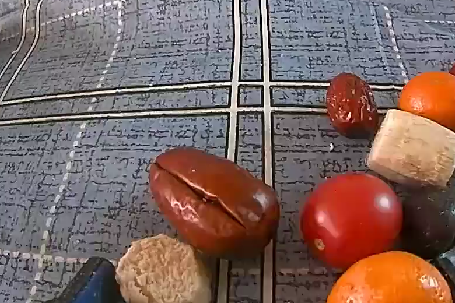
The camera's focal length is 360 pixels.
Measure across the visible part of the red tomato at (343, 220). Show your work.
Real span ~ 3.2 cm
Edges: (302, 238), (399, 197)
Apparent span = sqrt((399 - 302)**2 + (238 - 197)**2) = 105 px
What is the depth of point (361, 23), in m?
0.184
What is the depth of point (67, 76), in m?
0.174
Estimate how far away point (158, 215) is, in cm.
12.7
